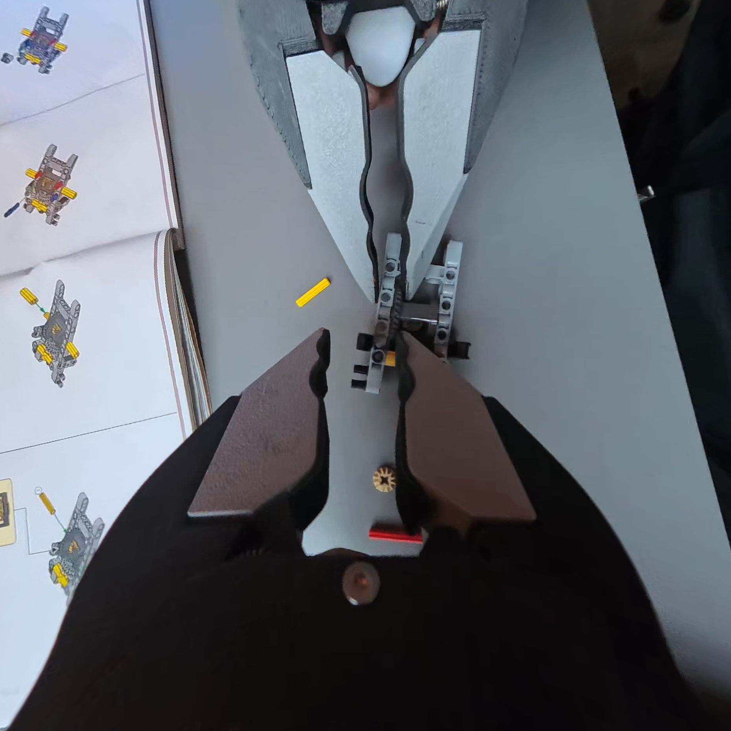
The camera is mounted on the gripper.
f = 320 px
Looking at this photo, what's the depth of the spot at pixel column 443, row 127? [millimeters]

116 millimetres

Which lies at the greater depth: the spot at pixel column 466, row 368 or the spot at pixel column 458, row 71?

The spot at pixel column 466, row 368

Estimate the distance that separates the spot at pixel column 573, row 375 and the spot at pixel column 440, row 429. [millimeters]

126 millimetres

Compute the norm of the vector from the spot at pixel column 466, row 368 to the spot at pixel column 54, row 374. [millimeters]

254 millimetres

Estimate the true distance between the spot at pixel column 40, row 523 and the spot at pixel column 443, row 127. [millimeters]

302 millimetres

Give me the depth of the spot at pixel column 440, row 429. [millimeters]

83 millimetres

